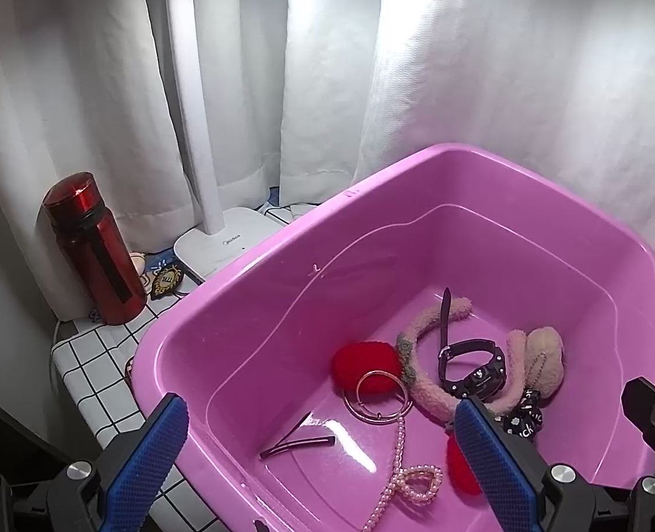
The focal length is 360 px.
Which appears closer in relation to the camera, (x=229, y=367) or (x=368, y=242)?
(x=229, y=367)

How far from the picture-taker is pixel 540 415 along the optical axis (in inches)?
10.83

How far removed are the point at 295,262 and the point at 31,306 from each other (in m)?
0.45

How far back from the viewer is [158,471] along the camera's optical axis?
0.267 ft

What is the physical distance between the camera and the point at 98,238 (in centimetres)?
31.9

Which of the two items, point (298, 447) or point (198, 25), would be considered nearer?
point (298, 447)

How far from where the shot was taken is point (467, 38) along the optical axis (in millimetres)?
250

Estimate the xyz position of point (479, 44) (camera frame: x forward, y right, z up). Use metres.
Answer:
(0.257, 0.136, 0.204)

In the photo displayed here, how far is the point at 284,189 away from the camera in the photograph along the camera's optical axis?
0.53 metres

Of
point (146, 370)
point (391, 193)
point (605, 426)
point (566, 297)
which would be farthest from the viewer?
point (566, 297)

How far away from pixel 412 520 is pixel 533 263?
27.4cm

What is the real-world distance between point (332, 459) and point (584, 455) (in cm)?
21.2

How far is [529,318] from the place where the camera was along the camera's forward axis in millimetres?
354

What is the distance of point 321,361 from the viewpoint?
0.31m

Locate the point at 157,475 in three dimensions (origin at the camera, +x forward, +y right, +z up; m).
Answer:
(0.080, -0.048, -0.058)

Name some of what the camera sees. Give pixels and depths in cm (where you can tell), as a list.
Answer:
- watch [473, 370]
- tub [228, 306]: 19.1 cm
- tiled counter [88, 370]: 33.0 cm

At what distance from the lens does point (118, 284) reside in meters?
0.36

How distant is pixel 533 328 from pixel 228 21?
1.651 feet
